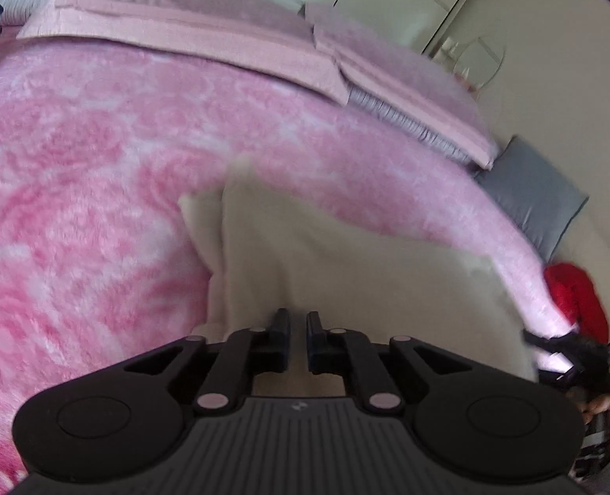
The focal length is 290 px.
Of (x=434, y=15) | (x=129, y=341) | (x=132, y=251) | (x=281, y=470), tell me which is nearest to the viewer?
(x=281, y=470)

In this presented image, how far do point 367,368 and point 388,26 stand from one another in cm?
224.3

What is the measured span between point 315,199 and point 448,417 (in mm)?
277

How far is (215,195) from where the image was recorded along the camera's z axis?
222 mm

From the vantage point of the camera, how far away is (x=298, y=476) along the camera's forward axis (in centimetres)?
4.0

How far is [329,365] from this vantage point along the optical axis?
3.93 inches

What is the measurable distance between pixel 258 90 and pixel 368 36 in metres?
0.42

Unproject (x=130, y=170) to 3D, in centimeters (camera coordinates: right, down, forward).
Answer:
(-14.6, -6.5, 21.0)

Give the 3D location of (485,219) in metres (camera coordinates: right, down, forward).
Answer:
(0.446, -0.070, 0.631)

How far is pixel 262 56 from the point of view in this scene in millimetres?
478

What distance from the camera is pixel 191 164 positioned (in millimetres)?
254

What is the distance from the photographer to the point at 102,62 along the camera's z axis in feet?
1.04

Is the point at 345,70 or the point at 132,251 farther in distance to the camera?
the point at 345,70

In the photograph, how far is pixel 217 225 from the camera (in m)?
0.20

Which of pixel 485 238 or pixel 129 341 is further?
pixel 485 238

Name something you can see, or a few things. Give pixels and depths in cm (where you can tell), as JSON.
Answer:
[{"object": "cream garment", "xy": [344, 278]}, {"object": "pink blanket", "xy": [88, 172], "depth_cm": 18.4}]

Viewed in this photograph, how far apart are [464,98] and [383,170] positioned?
606 millimetres

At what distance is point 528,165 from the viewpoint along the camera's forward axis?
2.574 feet
